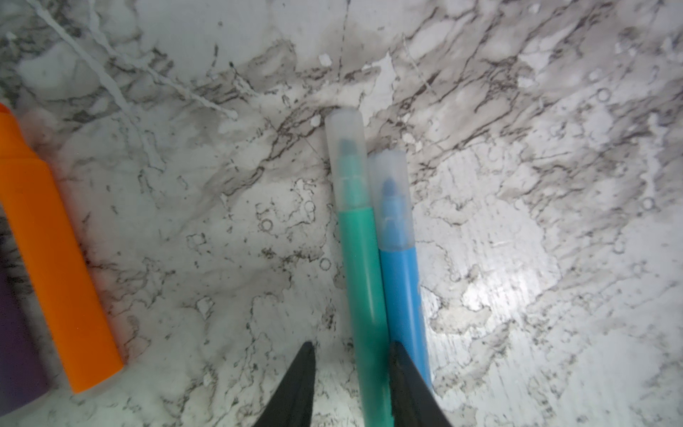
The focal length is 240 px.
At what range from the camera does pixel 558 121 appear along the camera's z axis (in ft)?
0.327

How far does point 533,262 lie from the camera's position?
10.4cm

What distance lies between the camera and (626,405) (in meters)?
0.108

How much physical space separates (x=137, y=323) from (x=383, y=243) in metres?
0.119

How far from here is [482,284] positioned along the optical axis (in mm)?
105

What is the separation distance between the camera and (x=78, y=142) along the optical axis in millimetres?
106

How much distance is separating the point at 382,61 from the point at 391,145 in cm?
3.2

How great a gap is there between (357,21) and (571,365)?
0.169 meters

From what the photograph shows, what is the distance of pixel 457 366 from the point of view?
0.108m

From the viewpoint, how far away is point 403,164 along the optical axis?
100mm

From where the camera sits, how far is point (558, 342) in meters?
0.106

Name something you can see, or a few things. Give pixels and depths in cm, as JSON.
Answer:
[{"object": "green pen", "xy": [364, 281], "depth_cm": 9.5}]

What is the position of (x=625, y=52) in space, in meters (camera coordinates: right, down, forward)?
(0.112, -0.063, 0.097)

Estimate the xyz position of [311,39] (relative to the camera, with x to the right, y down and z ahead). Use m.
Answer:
(-0.016, -0.070, 0.100)

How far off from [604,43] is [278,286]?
166 millimetres
